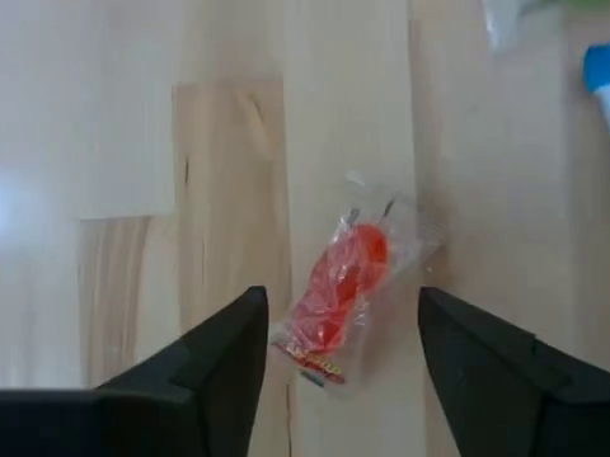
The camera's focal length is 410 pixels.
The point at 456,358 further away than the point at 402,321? No.
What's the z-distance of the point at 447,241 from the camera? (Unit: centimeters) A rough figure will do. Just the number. 13
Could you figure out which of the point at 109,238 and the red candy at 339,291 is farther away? point at 109,238
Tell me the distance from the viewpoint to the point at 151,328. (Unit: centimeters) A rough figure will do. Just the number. 16
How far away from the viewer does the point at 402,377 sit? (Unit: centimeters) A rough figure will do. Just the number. 14
